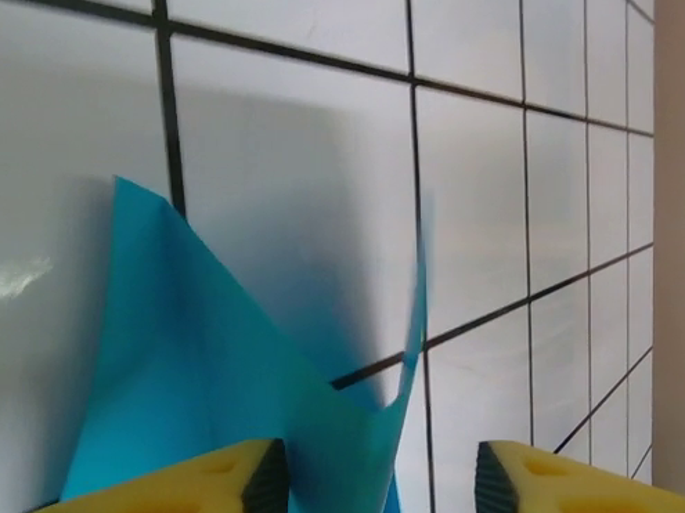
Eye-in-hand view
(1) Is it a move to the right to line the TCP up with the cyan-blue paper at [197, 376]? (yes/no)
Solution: No.
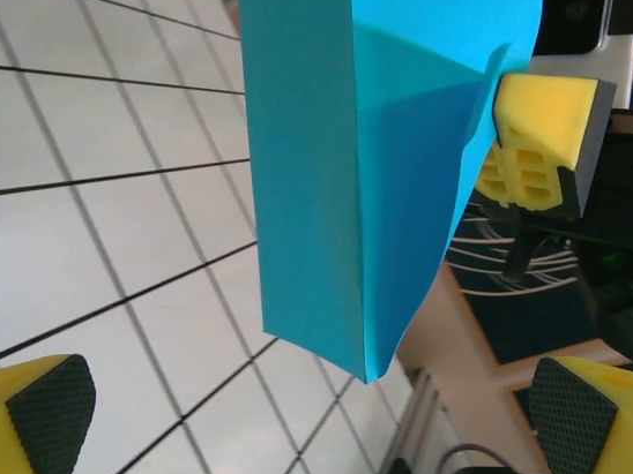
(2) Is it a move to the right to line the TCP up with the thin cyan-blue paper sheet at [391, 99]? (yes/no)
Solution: Yes.
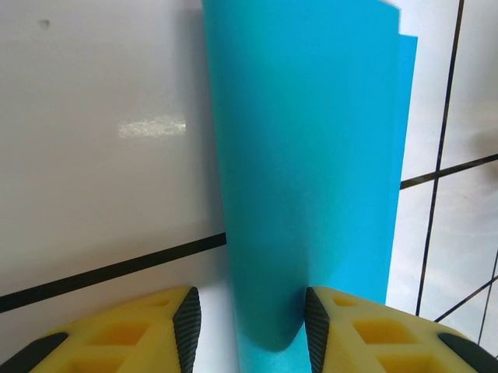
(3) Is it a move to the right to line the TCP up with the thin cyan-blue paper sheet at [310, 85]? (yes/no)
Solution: Yes.
